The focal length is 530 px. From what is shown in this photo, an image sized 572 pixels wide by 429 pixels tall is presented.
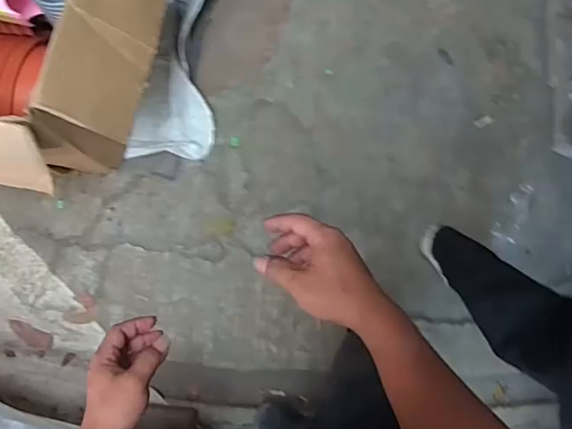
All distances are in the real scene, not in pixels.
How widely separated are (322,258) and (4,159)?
726 millimetres

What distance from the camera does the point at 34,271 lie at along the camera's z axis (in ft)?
4.246

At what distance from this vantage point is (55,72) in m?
0.852

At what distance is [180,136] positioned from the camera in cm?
132.3

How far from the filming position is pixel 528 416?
1285 mm

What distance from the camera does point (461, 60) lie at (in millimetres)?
1406

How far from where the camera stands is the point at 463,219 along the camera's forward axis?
4.382 ft

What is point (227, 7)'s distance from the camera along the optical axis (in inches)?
55.21

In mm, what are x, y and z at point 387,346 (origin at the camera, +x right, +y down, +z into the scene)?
(85, 110, 426)

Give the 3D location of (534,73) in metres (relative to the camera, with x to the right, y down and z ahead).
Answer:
(0.724, -0.376, 1.375)

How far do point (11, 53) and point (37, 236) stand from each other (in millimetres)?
498

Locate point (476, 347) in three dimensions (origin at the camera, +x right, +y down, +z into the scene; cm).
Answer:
(50.0, 35.6, 130.5)

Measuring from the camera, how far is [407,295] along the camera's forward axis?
1.285 meters

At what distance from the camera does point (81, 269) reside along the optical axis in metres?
1.307

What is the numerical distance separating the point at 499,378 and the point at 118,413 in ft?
3.880

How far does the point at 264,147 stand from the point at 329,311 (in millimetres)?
972
